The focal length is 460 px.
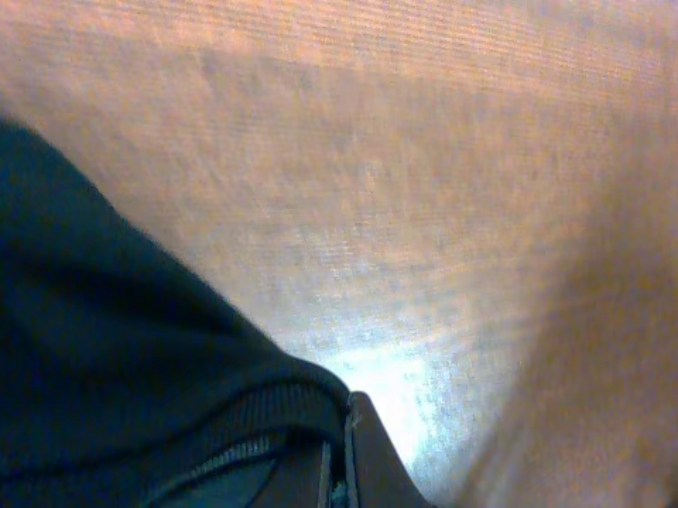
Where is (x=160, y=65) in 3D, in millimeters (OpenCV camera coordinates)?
(-47, -50, 122)

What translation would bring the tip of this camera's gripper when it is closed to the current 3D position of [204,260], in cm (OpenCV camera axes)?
(-3.7, -3.2, 3.1)

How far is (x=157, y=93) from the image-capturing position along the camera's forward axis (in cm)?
12.1

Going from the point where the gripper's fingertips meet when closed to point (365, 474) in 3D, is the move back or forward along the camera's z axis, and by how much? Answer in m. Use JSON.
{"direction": "back", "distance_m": 0.033}

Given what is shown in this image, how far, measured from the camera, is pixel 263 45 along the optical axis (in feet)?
0.449

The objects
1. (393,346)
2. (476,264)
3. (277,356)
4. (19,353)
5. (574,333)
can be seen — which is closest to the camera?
(19,353)

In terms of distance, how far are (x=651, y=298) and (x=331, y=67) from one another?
225mm

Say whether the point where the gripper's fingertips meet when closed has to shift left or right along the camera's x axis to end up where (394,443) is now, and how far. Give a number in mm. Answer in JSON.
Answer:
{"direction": "right", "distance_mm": 19}

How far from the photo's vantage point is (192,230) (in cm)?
12.5

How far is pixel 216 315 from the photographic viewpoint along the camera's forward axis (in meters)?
0.126

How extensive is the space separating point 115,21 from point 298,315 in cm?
9.3

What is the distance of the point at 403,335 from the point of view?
16.2 cm

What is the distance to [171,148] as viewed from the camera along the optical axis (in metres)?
0.123

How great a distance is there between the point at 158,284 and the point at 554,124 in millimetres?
186

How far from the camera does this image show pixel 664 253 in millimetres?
264

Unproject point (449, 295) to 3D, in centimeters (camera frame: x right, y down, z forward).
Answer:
(4.2, 1.6, 17.4)

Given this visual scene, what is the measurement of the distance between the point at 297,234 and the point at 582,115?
0.168 metres

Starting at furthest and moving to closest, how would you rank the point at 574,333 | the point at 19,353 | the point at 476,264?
the point at 574,333 > the point at 476,264 > the point at 19,353

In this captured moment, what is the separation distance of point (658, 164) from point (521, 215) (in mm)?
131

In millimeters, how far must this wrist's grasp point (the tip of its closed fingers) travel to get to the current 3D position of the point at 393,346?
67

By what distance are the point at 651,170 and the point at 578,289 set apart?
0.100 metres

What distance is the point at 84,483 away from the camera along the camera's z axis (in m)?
0.103

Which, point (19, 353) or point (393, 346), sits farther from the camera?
point (393, 346)

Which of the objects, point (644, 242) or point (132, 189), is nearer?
point (132, 189)

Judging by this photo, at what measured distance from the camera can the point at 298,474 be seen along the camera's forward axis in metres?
0.062

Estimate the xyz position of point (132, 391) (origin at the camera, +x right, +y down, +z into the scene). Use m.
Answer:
(-0.050, 0.033, 0.111)

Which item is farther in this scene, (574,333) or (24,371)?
(574,333)
